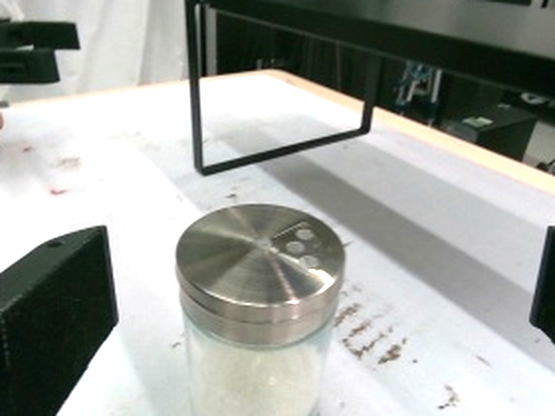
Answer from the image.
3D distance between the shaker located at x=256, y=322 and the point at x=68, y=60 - 1.80 m
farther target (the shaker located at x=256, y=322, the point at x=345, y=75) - The point at x=345, y=75
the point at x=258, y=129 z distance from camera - 0.48 m
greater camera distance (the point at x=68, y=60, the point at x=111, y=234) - The point at x=68, y=60
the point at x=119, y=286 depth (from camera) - 0.25 m
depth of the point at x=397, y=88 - 2.22 m
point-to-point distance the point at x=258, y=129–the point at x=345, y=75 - 1.63 m
